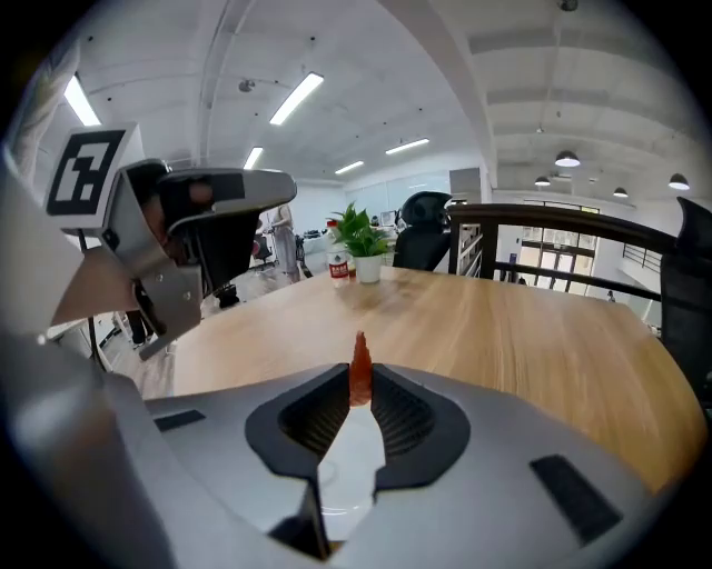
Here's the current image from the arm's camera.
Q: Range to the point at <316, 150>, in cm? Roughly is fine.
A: About 469 cm.
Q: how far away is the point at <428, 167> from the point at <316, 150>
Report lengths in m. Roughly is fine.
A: About 3.73 m.
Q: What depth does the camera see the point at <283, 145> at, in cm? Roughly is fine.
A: About 390 cm.
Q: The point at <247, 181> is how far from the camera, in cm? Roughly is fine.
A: About 11 cm.
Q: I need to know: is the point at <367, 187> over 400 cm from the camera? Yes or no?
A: Yes.
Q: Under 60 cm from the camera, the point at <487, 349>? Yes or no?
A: Yes.
